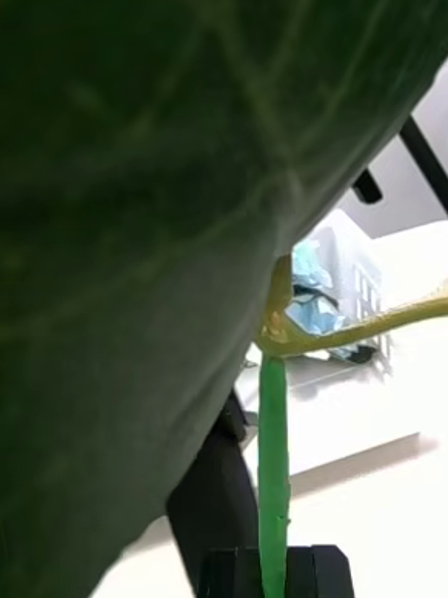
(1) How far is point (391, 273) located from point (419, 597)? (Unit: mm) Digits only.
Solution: 273
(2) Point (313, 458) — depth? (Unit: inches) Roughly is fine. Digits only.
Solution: 22
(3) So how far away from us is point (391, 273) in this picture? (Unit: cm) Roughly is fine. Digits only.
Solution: 57
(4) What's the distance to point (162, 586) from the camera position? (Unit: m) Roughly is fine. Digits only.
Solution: 0.49
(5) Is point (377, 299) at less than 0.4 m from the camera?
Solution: no
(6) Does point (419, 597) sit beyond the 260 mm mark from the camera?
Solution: yes
